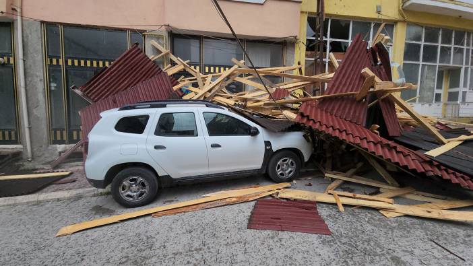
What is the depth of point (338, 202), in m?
4.080
